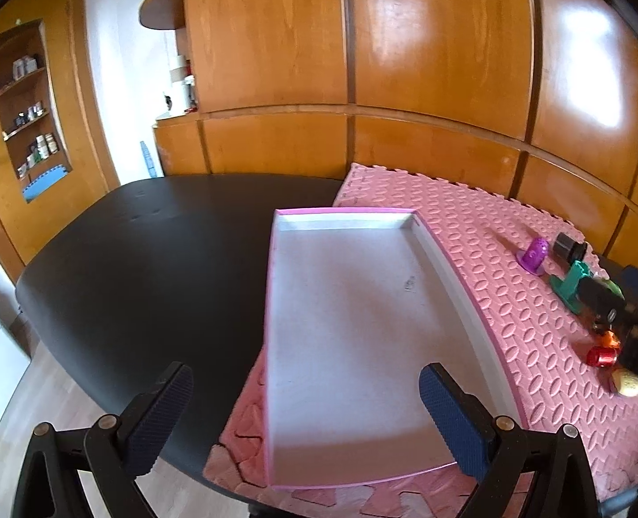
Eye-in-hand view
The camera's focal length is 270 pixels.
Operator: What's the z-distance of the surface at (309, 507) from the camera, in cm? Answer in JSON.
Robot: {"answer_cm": 12.1}
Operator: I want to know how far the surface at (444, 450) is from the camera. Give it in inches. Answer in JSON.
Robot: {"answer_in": 5.8}
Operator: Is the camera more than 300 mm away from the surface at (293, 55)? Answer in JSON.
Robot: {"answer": true}
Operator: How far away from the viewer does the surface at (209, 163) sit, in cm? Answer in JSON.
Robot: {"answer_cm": 67.9}
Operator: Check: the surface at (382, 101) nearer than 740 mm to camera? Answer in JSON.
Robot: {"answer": true}
